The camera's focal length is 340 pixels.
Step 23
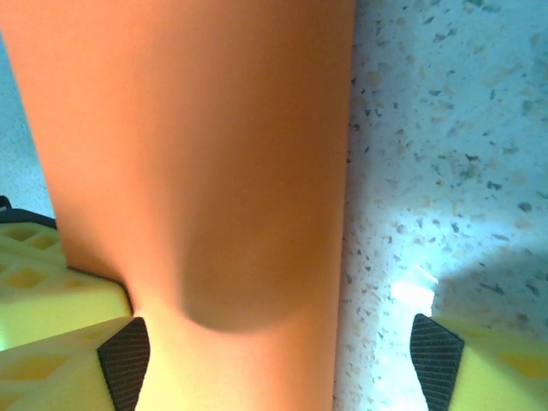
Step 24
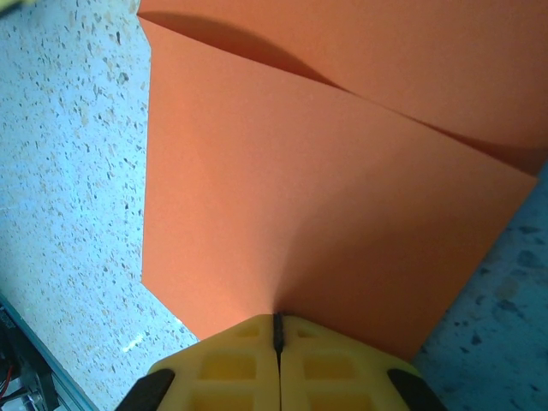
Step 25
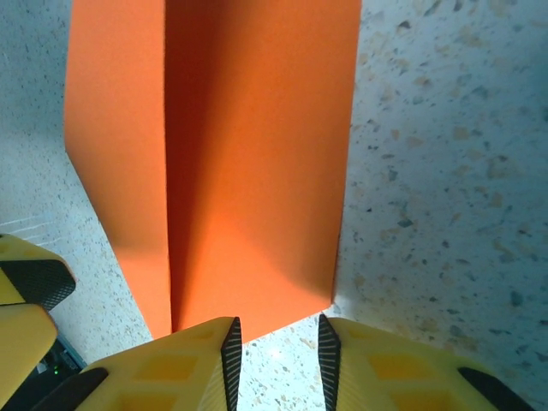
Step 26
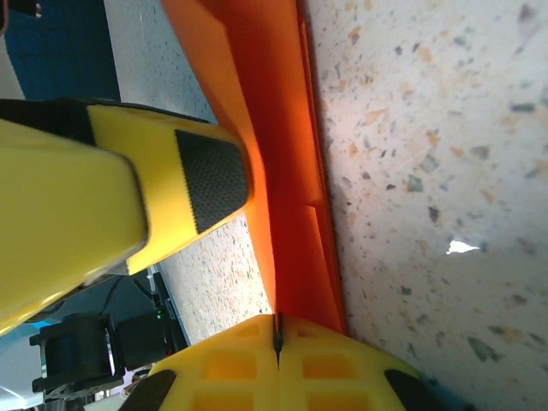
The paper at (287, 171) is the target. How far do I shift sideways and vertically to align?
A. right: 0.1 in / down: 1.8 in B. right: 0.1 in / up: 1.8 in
B. right: 0.1 in / up: 1.8 in
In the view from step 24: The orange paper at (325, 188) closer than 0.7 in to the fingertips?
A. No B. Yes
A. No
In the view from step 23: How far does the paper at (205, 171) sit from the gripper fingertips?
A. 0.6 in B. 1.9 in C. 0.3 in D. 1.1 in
B. 1.9 in
